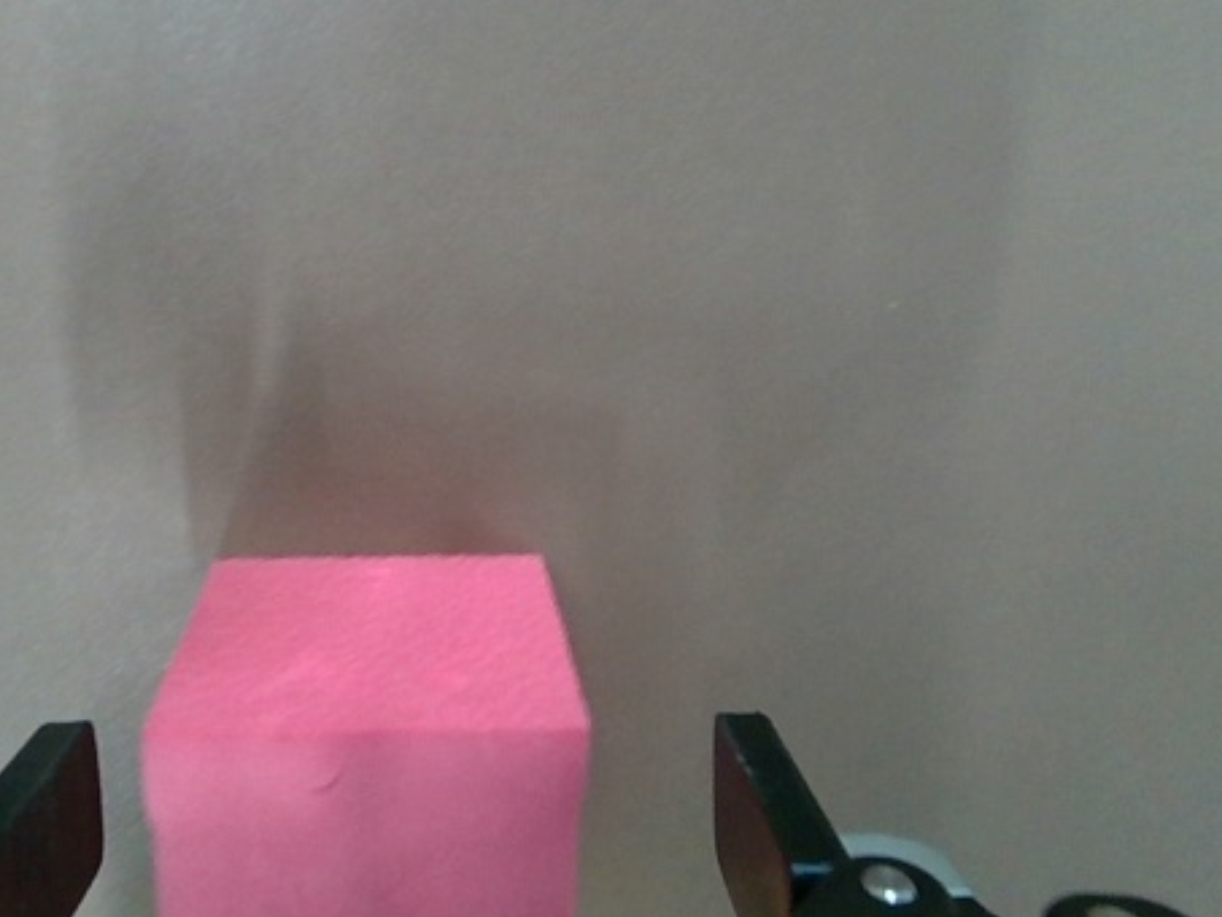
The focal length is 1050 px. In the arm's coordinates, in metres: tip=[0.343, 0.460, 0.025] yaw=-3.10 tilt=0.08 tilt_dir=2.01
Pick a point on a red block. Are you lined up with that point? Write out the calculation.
Red block: at (376, 645)
Where the gripper would land: (407, 734)
Offset right in the image ≈ -0.003 m
Offset up in the image ≈ 0.018 m
Image right, in the arm's axes = (cos(yaw), sin(yaw)) = (cos(-3.10), sin(-3.10)) = (-0.999, -0.042)
Image up, in the arm's axes = (-sin(yaw), cos(yaw)) = (0.042, -0.999)
Move = offset right × image right + offset up × image up = -0.003 × (-0.999, -0.042) + 0.018 × (0.042, -0.999) = (0.004, -0.018) m
New position = tip + move = (0.343, 0.460) + (0.004, -0.018) = (0.347, 0.442) m
Distance to move = √(0.004² + (-0.018)²) = 0.018 m
Lined up (within 0.02 m)? 0.018 < 0.02, so yes
